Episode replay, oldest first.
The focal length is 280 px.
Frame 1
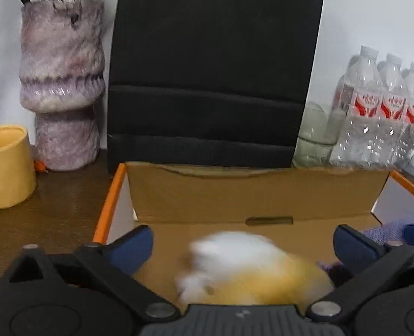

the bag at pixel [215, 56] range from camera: 32.5 cm
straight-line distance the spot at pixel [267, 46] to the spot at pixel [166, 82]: 13.2 cm
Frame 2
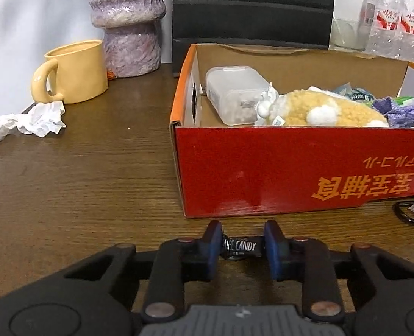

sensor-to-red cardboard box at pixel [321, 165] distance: 16.3 cm
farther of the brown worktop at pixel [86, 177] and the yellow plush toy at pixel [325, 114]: The brown worktop
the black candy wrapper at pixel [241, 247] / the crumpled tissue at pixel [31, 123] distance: 30.6 cm
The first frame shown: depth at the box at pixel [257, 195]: 30.6 cm
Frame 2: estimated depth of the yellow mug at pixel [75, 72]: 35.6 cm
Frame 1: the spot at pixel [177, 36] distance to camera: 31.3 cm
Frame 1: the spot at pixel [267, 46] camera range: 31.8 cm
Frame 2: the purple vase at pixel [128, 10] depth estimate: 38.3 cm
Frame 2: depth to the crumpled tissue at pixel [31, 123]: 30.5 cm
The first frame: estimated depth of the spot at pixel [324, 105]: 47.8 cm
